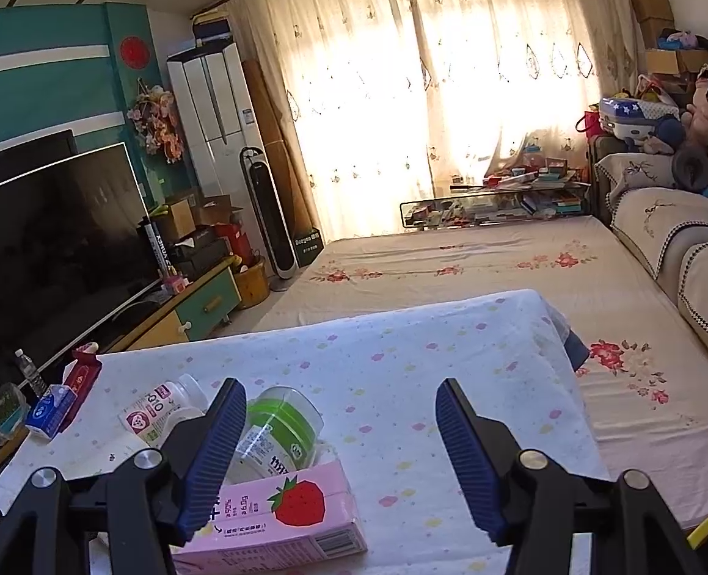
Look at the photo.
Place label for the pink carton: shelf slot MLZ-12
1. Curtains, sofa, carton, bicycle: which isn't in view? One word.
Bicycle
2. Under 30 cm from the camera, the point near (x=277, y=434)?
yep
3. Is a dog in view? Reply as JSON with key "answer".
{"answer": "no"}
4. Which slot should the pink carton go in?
The pink carton should go in shelf slot MLZ-12.
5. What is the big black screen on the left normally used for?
It is normally used for watching shows and videos.
